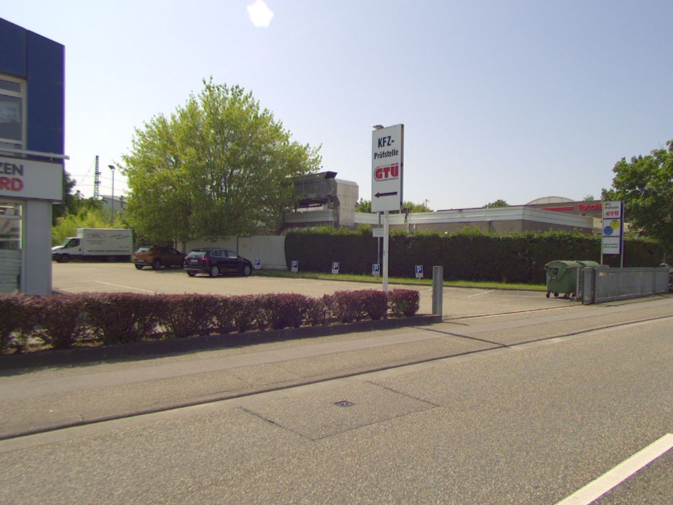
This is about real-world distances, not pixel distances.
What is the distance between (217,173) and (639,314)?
972 inches

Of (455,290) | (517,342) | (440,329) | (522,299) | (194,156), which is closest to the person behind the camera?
(517,342)

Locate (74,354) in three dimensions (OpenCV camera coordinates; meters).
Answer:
(-3.42, 1.28, 6.50)

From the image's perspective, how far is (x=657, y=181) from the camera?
2426cm

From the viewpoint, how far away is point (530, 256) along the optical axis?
26.5 meters

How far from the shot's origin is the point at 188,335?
26.4 ft

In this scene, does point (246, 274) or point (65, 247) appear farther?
point (65, 247)

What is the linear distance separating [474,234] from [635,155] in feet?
33.3

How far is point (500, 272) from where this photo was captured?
88.8 feet

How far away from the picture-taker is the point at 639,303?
17796mm

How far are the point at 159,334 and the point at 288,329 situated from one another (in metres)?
2.19

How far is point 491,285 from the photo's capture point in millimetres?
24440

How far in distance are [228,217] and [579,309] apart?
23.7 meters

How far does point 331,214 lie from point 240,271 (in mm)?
9537

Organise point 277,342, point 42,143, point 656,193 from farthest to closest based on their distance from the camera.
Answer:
point 656,193
point 42,143
point 277,342

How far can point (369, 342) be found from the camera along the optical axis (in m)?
8.64

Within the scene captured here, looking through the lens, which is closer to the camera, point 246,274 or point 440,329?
point 440,329

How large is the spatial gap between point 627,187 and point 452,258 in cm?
1009

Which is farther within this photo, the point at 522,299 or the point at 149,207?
the point at 149,207

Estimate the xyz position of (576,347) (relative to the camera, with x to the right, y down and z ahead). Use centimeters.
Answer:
(438, 167, 897)

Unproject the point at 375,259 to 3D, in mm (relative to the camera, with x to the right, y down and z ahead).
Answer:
(2386, 403, 30215)

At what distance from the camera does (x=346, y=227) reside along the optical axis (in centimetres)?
3119

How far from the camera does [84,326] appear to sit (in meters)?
6.94
